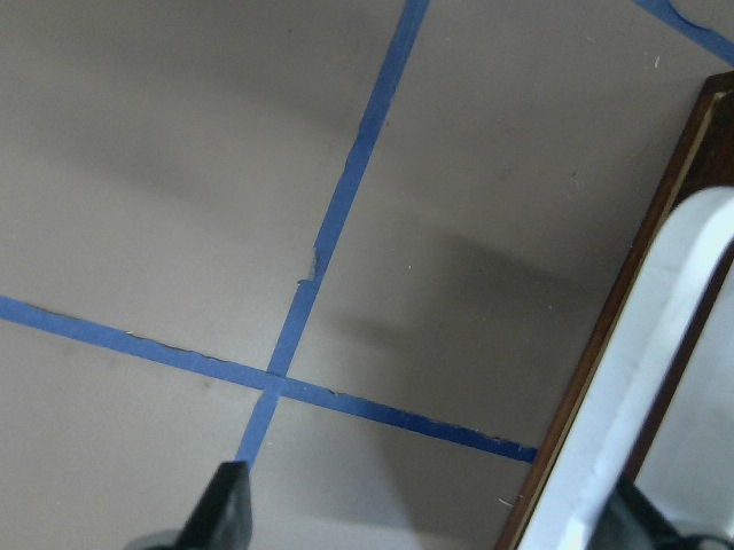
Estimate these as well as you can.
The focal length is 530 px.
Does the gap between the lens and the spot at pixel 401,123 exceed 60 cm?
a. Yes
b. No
b
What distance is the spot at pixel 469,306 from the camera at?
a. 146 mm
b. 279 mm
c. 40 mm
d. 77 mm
b
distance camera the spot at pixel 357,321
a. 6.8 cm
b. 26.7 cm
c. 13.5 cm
b
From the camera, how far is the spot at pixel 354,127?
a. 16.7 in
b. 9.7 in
b
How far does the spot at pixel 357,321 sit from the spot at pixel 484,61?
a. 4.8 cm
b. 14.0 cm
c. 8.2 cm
b
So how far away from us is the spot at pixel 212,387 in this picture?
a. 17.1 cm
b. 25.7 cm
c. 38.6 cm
b
